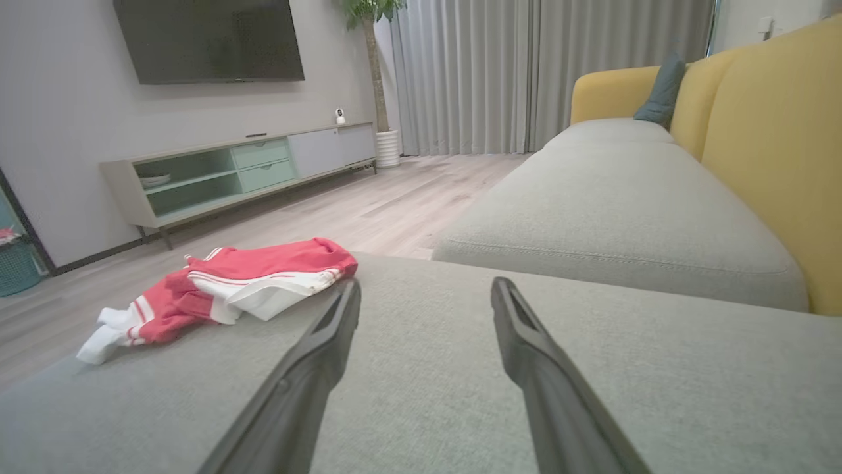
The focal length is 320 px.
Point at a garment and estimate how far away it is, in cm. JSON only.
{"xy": [226, 277], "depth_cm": 36.2}
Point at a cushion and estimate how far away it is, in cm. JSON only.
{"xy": [712, 372], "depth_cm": 20.9}
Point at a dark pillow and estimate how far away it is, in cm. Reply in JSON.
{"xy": [656, 110], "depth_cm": 180.7}
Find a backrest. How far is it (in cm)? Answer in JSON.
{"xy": [773, 143], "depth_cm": 60.0}
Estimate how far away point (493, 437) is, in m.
0.187
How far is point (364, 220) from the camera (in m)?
1.867
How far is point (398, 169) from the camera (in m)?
3.390
